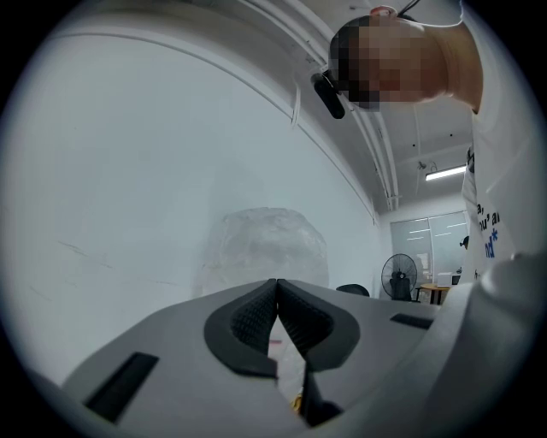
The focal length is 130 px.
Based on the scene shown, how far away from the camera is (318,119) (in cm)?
108.8

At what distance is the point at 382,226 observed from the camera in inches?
121.52

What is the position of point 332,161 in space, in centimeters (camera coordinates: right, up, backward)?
(53.7, 51.4, -107.9)

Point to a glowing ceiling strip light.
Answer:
[444, 174]

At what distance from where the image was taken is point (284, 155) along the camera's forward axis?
2.032 ft

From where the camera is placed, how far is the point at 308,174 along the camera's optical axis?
0.739 m

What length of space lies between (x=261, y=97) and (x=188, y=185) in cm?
69.0

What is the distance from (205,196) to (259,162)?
262 mm

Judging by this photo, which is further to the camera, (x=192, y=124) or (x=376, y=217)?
(x=376, y=217)

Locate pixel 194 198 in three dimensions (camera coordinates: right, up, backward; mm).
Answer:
(-225, 50, -325)

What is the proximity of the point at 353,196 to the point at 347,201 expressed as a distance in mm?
309

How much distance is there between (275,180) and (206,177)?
28.6 cm

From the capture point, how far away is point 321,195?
0.809 metres

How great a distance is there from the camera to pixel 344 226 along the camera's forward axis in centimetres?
99.8

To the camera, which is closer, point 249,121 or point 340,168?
point 249,121

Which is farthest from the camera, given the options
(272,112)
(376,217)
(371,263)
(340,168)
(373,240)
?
(376,217)

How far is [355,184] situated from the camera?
5.121 ft

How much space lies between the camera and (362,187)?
1952mm
